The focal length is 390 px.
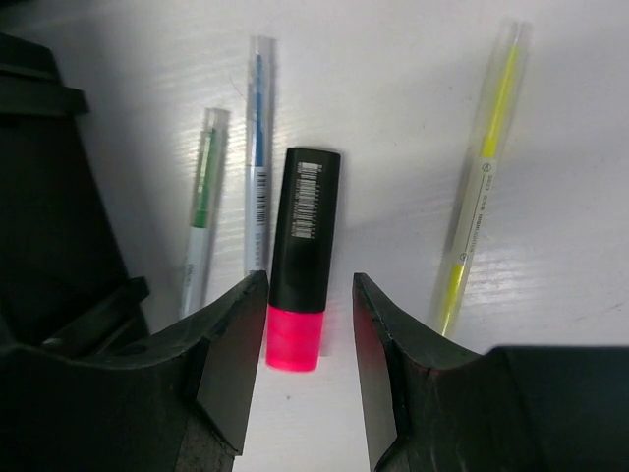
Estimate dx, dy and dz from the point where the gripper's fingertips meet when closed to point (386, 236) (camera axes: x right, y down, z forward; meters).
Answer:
(0.035, -0.018, 0.031)

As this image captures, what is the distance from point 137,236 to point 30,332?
0.071 meters

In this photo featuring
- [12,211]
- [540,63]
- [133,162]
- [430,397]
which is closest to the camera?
[430,397]

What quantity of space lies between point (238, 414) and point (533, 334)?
15.1 centimetres

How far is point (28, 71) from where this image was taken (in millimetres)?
141

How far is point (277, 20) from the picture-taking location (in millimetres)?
161

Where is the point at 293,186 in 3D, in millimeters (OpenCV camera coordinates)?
(-13, -20, 166)

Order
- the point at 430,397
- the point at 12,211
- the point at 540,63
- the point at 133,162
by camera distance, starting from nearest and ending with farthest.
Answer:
1. the point at 430,397
2. the point at 12,211
3. the point at 540,63
4. the point at 133,162

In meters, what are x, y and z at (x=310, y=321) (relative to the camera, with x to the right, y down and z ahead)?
(-0.006, 0.040, 0.176)

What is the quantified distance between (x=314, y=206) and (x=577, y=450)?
142mm

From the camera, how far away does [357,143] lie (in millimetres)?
171

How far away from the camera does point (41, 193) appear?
5.61 inches

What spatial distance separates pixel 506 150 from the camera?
0.549 ft

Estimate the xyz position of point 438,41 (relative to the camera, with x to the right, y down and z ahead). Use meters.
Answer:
(0.048, -0.079, 0.159)

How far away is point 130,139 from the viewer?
176mm

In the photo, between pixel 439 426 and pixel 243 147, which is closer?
pixel 439 426

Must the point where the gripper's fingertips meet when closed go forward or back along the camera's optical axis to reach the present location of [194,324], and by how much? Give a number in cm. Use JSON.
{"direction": "back", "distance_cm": 5.6}

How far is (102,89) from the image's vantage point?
0.563ft

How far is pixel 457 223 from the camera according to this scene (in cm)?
17.7

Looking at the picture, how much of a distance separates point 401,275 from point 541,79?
0.340 feet

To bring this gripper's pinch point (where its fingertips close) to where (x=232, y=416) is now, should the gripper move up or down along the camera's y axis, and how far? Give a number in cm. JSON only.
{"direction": "down", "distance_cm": 2.8}

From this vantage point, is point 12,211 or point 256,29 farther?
point 256,29

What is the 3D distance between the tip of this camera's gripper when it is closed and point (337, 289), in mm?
42

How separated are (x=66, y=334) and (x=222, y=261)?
0.072 m

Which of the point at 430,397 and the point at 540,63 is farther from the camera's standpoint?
the point at 540,63

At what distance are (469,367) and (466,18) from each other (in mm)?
160

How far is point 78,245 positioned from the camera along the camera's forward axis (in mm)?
158
